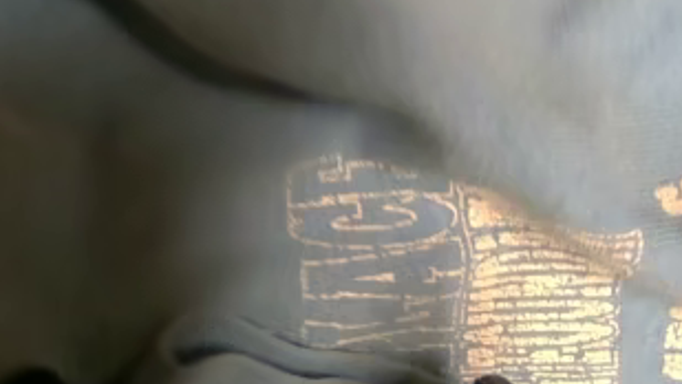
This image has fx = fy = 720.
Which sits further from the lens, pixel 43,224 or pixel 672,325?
It's pixel 672,325.
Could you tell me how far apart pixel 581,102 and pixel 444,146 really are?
0.8 in
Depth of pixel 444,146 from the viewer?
About 4.1 in from the camera.
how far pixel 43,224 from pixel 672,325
Around 3.7 in, point to point.
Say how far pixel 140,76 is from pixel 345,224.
Around 1.4 in, point to point.
